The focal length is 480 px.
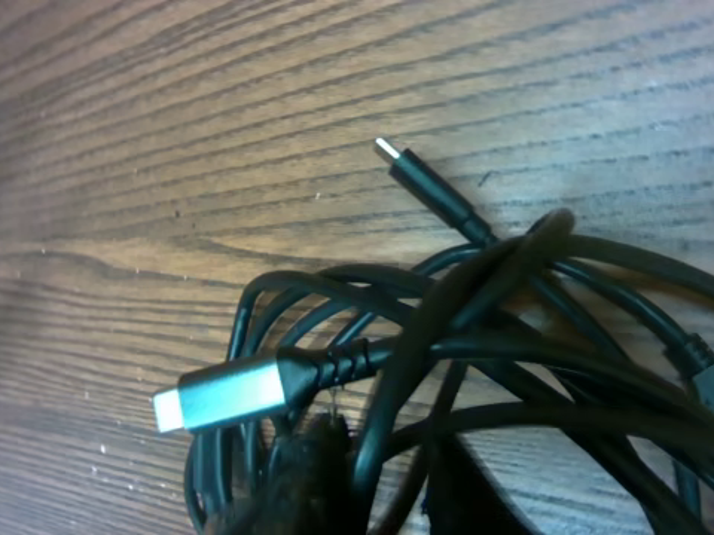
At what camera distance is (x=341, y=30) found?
0.517 feet

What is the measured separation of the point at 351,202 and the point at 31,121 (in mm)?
160

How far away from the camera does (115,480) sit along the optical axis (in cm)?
20.1

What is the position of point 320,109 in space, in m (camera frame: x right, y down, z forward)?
(-0.012, -0.053, 0.161)

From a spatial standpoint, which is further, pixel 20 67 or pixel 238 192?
pixel 20 67

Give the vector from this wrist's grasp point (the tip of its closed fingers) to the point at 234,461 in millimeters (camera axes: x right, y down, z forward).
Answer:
(-49, 32, 74)

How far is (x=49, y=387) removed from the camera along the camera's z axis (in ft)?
0.712

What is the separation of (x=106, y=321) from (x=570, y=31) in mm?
197

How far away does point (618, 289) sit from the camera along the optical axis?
11.7cm

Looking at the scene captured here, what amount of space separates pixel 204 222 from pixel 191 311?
34 millimetres

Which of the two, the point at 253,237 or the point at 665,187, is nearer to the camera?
the point at 665,187

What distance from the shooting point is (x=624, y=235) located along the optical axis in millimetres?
123

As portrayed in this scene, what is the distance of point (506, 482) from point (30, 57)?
0.839 feet

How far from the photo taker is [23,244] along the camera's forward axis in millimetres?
224

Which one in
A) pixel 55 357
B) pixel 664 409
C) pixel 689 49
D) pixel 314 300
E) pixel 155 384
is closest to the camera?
pixel 664 409

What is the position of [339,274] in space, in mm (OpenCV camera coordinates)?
(-5, 2, 150)

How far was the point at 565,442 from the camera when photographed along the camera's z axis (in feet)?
0.424

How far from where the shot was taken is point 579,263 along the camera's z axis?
121 millimetres

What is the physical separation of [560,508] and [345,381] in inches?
3.23

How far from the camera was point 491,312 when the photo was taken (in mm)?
106

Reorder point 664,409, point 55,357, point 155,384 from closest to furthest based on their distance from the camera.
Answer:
point 664,409 → point 155,384 → point 55,357

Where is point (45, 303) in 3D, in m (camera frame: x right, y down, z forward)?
(-0.134, 0.016, 0.218)

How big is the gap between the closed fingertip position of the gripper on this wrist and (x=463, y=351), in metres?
0.023

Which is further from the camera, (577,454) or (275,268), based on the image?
(275,268)

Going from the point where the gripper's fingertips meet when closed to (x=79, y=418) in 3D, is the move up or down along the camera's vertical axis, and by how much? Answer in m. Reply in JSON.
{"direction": "down", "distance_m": 0.028}

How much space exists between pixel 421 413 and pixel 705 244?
0.091 meters

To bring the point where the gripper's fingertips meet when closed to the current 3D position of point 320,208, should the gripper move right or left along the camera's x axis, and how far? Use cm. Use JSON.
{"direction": "left", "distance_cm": 1.9}
